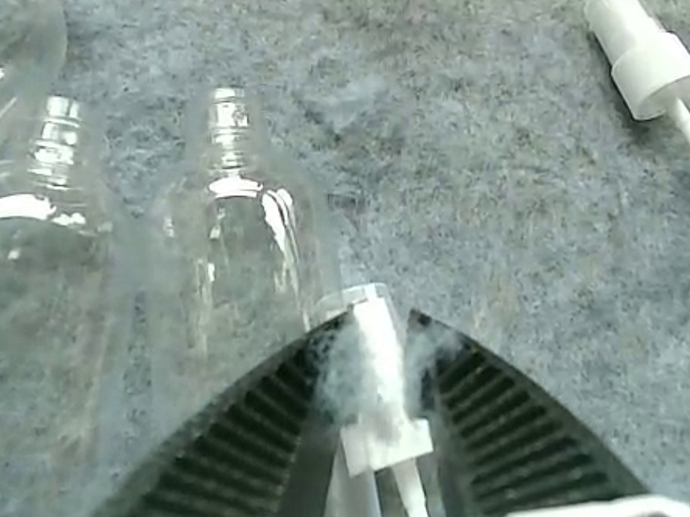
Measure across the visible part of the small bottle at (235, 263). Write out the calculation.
Actual size: about 4.6 cm
Opposite edges: (151, 263), (338, 263)
Apparent size = 338 - 151 = 187 px
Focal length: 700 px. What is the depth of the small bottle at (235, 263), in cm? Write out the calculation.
Depth = focal length * actual size / apparent size = 700 * 4.6 / 187 = 17.2 cm
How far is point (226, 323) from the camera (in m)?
0.17
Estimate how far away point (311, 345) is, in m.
0.13
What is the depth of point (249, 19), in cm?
20.4
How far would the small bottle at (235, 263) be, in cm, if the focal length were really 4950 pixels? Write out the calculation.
Depth = focal length * actual size / apparent size = 4950 * 4.6 / 187 = 121.8 cm
